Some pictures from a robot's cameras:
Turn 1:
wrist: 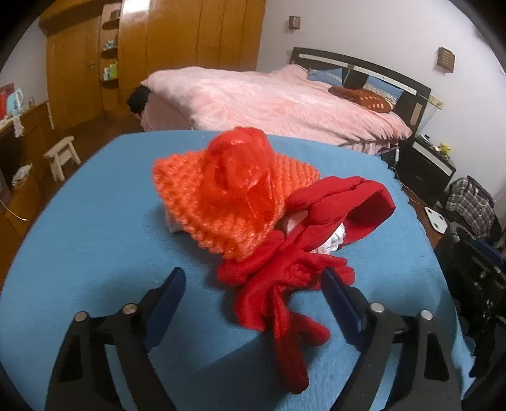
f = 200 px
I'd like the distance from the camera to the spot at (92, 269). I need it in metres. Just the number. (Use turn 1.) 0.125
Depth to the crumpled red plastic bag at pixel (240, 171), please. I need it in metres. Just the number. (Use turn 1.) 0.099
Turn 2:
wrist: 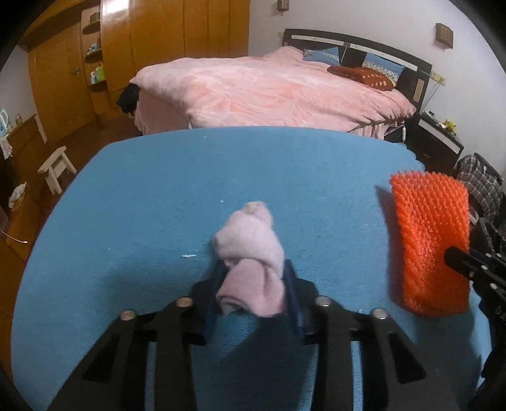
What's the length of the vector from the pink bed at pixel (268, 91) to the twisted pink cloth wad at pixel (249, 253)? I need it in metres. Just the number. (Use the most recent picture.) 0.473
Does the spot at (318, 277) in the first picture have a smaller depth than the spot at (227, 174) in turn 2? Yes.
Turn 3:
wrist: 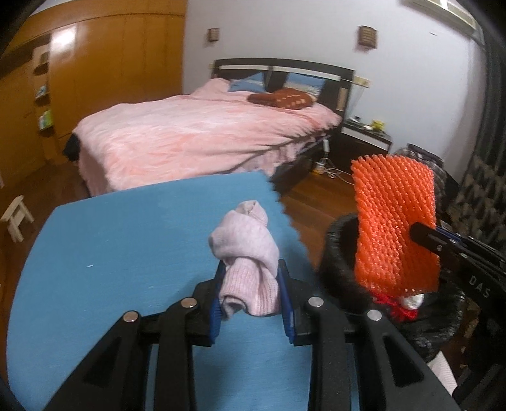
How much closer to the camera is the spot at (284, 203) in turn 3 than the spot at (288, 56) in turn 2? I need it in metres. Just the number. 0.322
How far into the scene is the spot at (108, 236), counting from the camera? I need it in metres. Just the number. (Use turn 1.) 0.154
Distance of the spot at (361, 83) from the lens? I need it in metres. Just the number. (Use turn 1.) 1.505
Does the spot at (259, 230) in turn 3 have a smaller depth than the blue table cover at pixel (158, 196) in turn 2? Yes.
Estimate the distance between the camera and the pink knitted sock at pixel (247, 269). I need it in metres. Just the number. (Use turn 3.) 0.095
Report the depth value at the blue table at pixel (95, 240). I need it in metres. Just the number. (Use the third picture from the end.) 0.147
